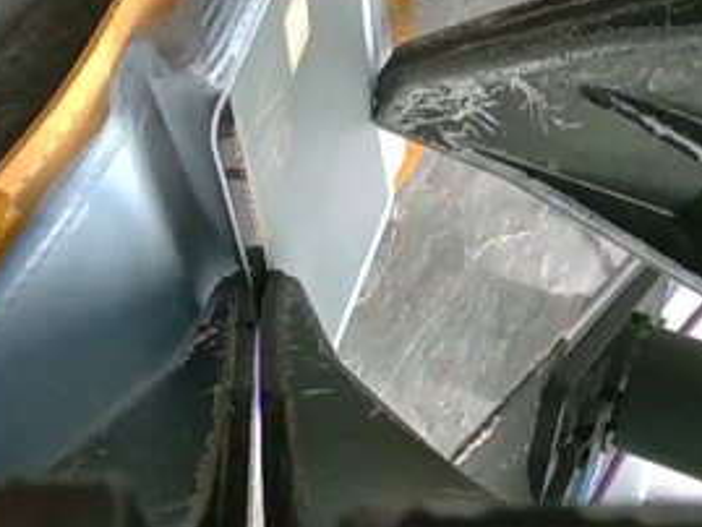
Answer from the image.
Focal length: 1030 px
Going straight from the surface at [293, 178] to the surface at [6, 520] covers 123 millimetres.
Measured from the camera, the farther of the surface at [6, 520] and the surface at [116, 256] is the surface at [116, 256].
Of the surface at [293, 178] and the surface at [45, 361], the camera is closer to the surface at [45, 361].
